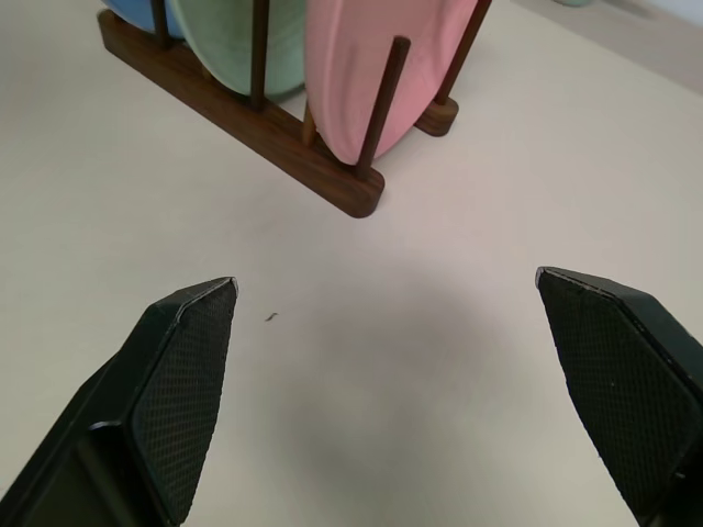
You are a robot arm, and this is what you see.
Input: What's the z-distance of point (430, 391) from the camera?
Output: 18.3 centimeters
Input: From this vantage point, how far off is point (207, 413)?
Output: 8.1 centimeters
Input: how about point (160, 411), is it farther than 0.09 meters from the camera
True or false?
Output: False
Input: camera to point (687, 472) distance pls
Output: 6.1 centimeters
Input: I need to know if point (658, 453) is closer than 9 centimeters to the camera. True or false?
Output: True
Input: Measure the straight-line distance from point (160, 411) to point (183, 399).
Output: 0.7 centimeters
